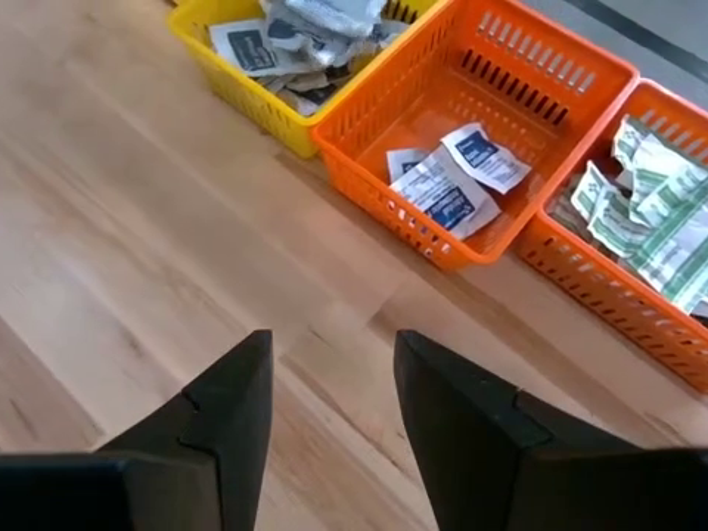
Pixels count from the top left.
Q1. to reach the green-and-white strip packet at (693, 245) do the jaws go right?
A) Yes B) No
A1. A

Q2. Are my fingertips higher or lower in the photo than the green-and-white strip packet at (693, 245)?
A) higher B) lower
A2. B

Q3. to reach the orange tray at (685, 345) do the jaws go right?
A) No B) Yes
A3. B

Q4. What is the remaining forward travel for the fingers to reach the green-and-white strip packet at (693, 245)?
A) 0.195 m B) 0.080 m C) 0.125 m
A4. C

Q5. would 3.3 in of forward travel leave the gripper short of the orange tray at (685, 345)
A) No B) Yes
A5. B

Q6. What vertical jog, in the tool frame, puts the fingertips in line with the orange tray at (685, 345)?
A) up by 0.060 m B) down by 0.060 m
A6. B

